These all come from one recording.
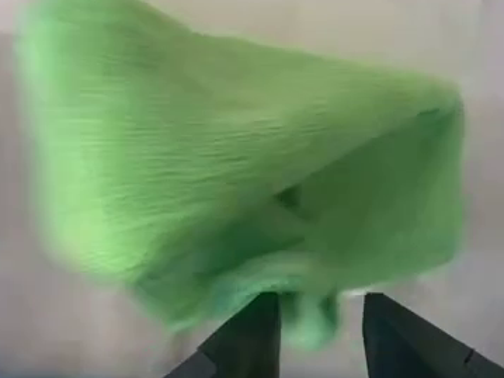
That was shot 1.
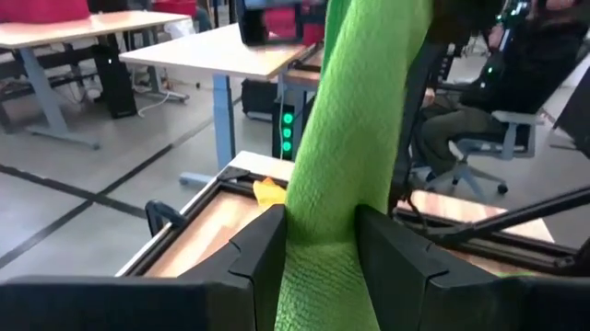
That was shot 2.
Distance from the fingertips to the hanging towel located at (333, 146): 0.030 metres.
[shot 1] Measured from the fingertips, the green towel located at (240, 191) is 0.040 metres away.
